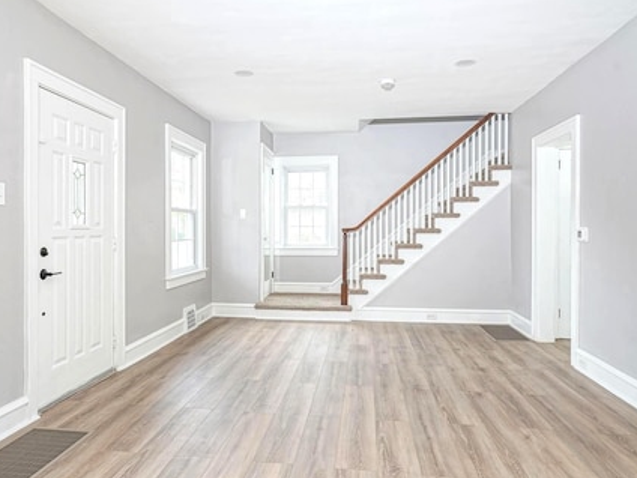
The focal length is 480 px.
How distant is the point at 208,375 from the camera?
401 cm

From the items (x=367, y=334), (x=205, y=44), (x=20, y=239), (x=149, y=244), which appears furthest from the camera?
(x=367, y=334)

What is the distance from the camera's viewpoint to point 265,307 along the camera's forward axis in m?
6.41

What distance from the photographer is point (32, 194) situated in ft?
9.54

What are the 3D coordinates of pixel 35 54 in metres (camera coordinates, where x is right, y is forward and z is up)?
(-1.81, 2.94, 1.17)

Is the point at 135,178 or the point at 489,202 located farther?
the point at 489,202

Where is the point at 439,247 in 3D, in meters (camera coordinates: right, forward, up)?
(1.56, 6.35, -0.10)

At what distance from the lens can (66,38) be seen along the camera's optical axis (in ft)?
10.7

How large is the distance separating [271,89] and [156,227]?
1851 mm

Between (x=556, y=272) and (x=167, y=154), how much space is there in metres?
4.36

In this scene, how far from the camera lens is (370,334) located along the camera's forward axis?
5.69 metres

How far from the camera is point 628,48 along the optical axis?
348 cm

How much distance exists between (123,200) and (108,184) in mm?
254

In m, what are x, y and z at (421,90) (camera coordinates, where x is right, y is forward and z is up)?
(1.07, 5.11, 1.56)

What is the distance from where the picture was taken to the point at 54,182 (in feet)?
10.4

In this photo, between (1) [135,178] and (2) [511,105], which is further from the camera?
(2) [511,105]

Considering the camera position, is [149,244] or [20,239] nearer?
[20,239]

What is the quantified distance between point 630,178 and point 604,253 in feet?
2.18

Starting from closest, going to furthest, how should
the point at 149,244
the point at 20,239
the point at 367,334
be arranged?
1. the point at 20,239
2. the point at 149,244
3. the point at 367,334

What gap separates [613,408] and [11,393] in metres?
3.91

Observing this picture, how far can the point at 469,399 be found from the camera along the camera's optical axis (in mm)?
3576

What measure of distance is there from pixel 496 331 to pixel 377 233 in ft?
6.21

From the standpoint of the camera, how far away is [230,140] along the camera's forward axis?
6.52 meters
